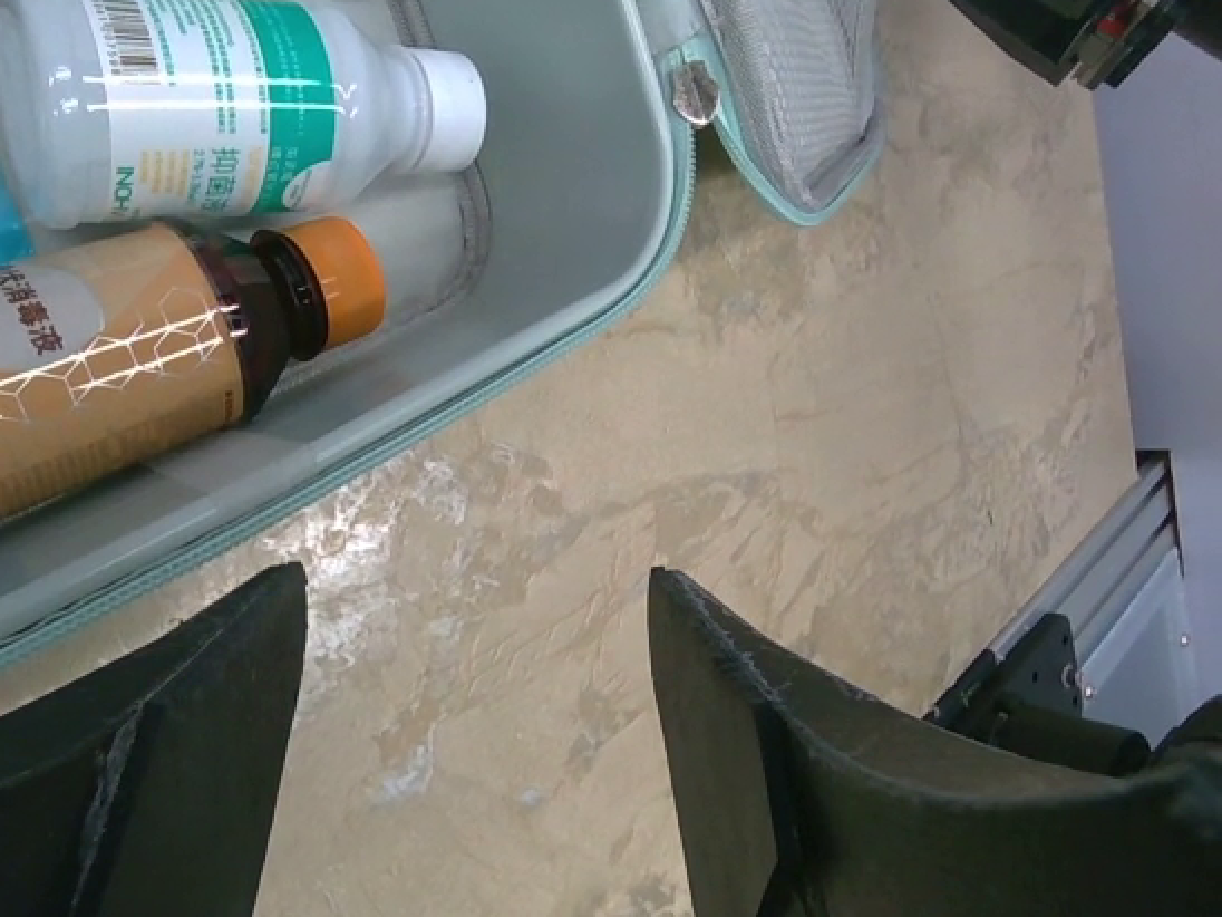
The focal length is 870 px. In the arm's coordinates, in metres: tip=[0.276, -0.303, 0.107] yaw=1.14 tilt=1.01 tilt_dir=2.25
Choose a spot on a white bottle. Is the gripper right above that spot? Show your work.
White bottle: pixel (154, 101)
Spot straight below the gripper: (274, 543)
Offset right in the image ≈ -0.044 m
Offset up in the image ≈ 0.086 m
Image right, in the arm's axes = (cos(yaw), sin(yaw)) = (cos(1.14), sin(1.14)) = (0.418, 0.909)
Image up, in the arm's axes = (-sin(yaw), cos(yaw)) = (-0.909, 0.418)
Move = offset right × image right + offset up × image up = -0.044 × (0.418, 0.909) + 0.086 × (-0.909, 0.418) = (-0.097, -0.004) m
Target = tip + move = (0.276, -0.303) + (-0.097, -0.004) = (0.179, -0.307) m
Length of the move = √((-0.097)² + (-0.004)²) = 0.097 m
Lined up (within 0.02 m)? 0.097 ≥ 0.02, so no
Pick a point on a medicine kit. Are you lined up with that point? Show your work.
Medicine kit: pixel (625, 27)
Spot straight below the gripper: (274, 543)
Offset right in the image ≈ 0.044 m
Offset up in the image ≈ 0.114 m
Image right, in the arm's axes = (cos(yaw), sin(yaw)) = (cos(1.14), sin(1.14)) = (0.418, 0.909)
Image up, in the arm's axes = (-sin(yaw), cos(yaw)) = (-0.909, 0.418)
Move = offset right × image right + offset up × image up = 0.044 × (0.418, 0.909) + 0.114 × (-0.909, 0.418) = (-0.085, 0.088) m
Target = tip + move = (0.276, -0.303) + (-0.085, 0.088) = (0.191, -0.215) m
Length of the move = √((-0.085)² + 0.088²) = 0.122 m
Lined up (within 0.02 m)? 0.122 ≥ 0.02, so no
